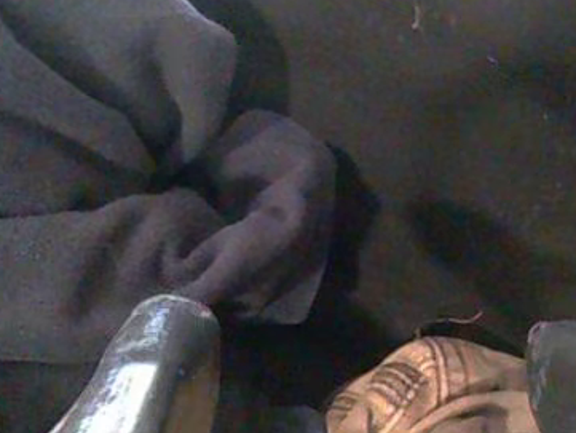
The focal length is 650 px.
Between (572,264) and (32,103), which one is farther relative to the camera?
(572,264)

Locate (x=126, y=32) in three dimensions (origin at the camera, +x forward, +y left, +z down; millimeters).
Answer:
(157, 37, -42)

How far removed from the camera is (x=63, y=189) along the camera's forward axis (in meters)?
0.155

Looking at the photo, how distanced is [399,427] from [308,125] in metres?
0.105

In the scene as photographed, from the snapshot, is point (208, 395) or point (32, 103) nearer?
point (208, 395)

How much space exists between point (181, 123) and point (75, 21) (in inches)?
1.56

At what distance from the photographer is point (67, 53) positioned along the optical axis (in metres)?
0.153

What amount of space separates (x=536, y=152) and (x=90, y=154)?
0.124 m

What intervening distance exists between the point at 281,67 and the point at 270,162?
34 mm

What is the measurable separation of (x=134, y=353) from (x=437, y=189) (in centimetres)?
16.5

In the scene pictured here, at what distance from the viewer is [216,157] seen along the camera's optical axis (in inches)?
7.57

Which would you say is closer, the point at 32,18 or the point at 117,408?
the point at 117,408

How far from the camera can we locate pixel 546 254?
8.36 inches

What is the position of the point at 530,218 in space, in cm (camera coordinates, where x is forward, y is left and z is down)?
(20.9, -7.9, 0.1)

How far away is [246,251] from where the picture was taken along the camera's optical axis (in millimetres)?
166

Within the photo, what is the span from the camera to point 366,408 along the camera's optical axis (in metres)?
0.220

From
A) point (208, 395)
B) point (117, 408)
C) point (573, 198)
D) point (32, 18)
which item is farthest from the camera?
point (573, 198)

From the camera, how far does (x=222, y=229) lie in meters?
0.171

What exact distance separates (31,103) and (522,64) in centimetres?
12.0

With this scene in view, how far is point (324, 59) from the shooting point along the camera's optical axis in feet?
0.662

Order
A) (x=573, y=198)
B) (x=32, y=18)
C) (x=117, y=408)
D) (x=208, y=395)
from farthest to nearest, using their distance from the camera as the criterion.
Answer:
(x=573, y=198) > (x=32, y=18) > (x=208, y=395) > (x=117, y=408)

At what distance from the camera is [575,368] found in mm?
81

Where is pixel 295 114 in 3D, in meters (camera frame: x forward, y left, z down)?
(0.220, -0.003, -0.033)
